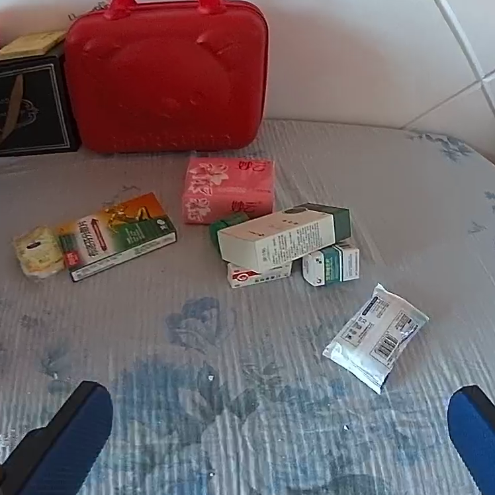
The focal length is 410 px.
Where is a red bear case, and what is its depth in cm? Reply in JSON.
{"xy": [164, 66], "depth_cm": 48.3}
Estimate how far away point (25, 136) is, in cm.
57.1
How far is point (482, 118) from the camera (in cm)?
75.9
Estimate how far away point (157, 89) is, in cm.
50.5
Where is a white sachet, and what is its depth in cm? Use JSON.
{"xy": [375, 337], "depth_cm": 41.6}
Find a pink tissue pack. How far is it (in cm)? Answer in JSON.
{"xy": [228, 190], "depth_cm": 49.9}
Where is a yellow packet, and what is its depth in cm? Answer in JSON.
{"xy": [37, 253], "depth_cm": 44.0}
